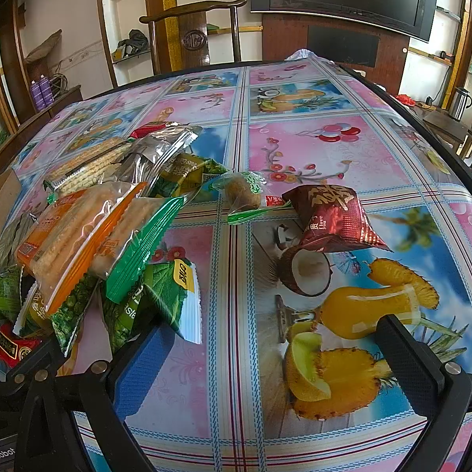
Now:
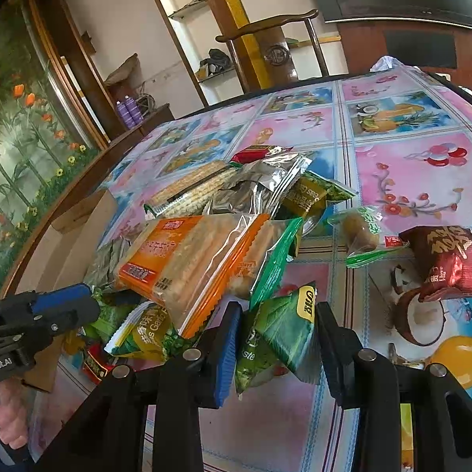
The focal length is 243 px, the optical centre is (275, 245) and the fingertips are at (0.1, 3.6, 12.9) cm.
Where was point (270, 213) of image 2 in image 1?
[149, 184]
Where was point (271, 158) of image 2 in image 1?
[160, 131]
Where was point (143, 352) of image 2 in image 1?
[44, 330]
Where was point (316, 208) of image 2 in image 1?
[191, 180]
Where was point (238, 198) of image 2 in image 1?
[123, 170]
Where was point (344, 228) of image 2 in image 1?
[228, 191]
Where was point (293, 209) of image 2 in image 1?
[170, 179]
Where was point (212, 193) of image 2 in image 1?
[107, 167]
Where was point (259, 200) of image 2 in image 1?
[141, 171]
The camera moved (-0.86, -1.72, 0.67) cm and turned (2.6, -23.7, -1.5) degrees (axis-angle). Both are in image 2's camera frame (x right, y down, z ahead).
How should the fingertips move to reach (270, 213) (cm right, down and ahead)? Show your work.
Match in image 1: (149, 184)
Lens distortion: too large to triangulate
Estimated depth ≈ 15.0 cm
Right of the camera = (x - centre x) × depth / focal length = (270 - 275) × 15.0 / 243 = -0.3 cm
Down from the camera = (y - centre y) × depth / focal length = (213 - 245) × 15.0 / 243 = -2.0 cm
Offset = (right, down, depth) - fingertips = (-0.3, -2.0, 15.0) - (0.1, 3.6, 12.9) = (-0.4, -5.6, 2.1) cm
Between the fingers? no
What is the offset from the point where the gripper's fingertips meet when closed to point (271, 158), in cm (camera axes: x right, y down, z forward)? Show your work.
Match in image 1: (160, 131)
Lens distortion: too large to triangulate
Estimated depth ≈ 17.8 cm
Right of the camera ≈ -0.3 cm
Down from the camera ≈ -6.7 cm
Offset = (right, down, depth) - fingertips = (-0.3, -6.7, 17.8) - (0.1, 3.6, 12.9) = (-0.4, -10.3, 4.9) cm
Between the fingers? no
